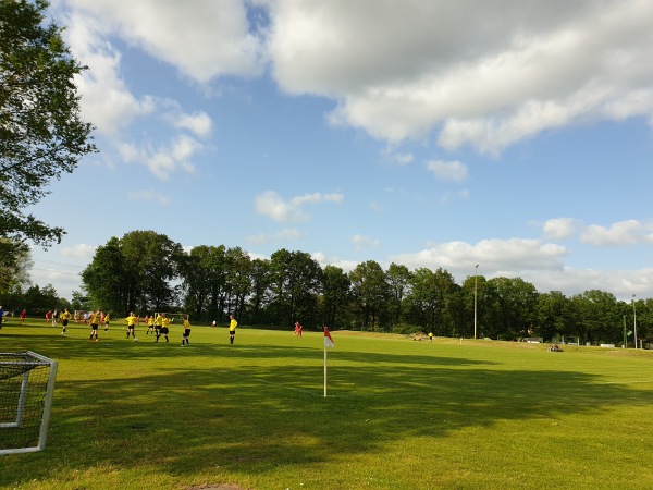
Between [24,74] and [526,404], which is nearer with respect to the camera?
[526,404]

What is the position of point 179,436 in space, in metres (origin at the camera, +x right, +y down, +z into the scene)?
(-2.55, 3.31, 7.92)

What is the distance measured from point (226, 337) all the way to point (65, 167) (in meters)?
26.1

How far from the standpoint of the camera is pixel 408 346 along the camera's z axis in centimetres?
4706

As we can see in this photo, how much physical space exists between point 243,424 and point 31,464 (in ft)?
11.8

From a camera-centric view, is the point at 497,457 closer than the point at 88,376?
Yes

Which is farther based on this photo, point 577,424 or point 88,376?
point 88,376

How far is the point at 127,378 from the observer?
1426 cm

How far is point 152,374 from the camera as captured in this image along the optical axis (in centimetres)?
1553

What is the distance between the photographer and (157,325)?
32.8 metres

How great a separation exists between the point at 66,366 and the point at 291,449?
41.5ft

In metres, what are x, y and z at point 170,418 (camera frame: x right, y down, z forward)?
(-3.12, 3.47, 9.13)

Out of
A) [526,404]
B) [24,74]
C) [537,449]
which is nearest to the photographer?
[537,449]

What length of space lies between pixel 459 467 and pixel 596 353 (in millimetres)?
64718

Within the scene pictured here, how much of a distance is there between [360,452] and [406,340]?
70.4 metres

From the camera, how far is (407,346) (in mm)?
46844

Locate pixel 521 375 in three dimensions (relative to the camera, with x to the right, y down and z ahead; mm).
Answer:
(9278, 6177, 21719)

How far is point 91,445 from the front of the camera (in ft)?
23.6

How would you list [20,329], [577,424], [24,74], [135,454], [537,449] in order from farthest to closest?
[20,329]
[24,74]
[577,424]
[537,449]
[135,454]

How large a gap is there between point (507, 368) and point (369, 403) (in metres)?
16.4

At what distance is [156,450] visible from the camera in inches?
280

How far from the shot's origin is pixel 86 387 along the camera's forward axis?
12.3 metres

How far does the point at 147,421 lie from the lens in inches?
347
